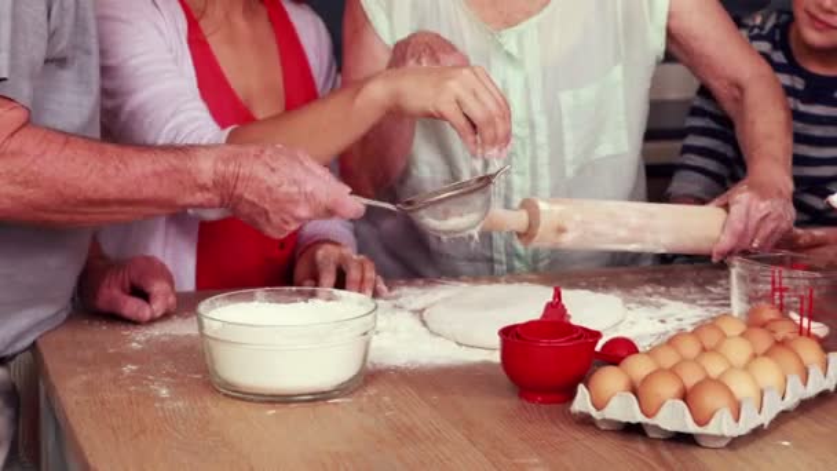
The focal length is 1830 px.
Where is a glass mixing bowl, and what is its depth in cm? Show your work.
Location: (287, 342)
Edges: (203, 344), (371, 338)
Size in pixels = √((371 − 203)² + (344 − 338)²) = 168 px
Real size ≈ 16.9 cm
Distance = focal length × real size ÷ size in pixels = 1830 × 16.9 ÷ 168 = 184.1 cm
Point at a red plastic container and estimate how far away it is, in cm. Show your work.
Location: (547, 365)
Edges: (500, 361), (591, 365)
Size in pixels = √((591 − 500)² + (365 − 361)²) = 91 px
Real size ≈ 9.1 cm
Distance = focal length × real size ÷ size in pixels = 1830 × 9.1 ÷ 91 = 183.0 cm
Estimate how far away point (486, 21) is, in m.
2.526
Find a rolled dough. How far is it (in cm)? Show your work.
Location: (512, 309)
Edges: (424, 317), (624, 305)
Size in pixels = √((624 − 424)² + (317 − 305)²) = 200 px
Real size ≈ 23.6 cm
Distance = focal length × real size ÷ size in pixels = 1830 × 23.6 ÷ 200 = 215.9 cm
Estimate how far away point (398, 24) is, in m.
2.485
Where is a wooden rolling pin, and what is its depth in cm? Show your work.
Location: (613, 226)
Edges: (486, 221), (720, 229)
Size in pixels = √((720 − 486)² + (229 − 221)²) = 234 px
Real size ≈ 27.9 cm
Distance = focal length × real size ÷ size in pixels = 1830 × 27.9 ÷ 234 = 218.2 cm
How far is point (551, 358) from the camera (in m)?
1.818
